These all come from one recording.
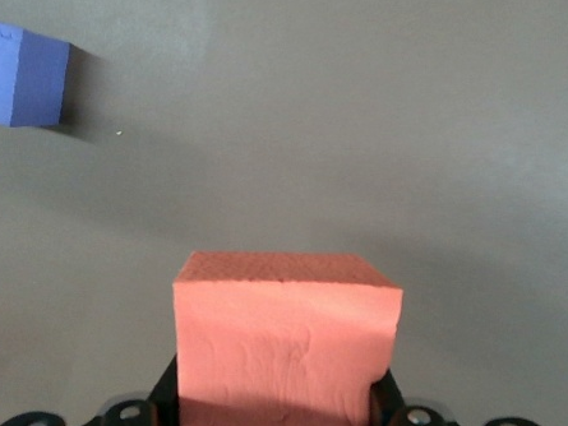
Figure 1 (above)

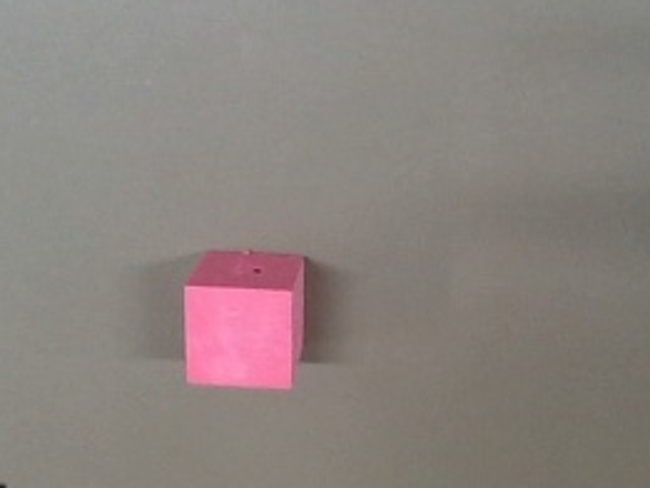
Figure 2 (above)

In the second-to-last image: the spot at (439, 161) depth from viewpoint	35.0 centimetres.
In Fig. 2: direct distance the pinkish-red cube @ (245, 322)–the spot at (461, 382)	15.0 centimetres.
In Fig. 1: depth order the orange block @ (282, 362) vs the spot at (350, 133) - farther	The spot at (350, 133).
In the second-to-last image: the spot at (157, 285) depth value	38.6 centimetres.
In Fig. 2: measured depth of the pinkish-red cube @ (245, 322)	53.6 centimetres.
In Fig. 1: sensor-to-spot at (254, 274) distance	13.2 centimetres.
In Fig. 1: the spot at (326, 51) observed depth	34.0 centimetres.
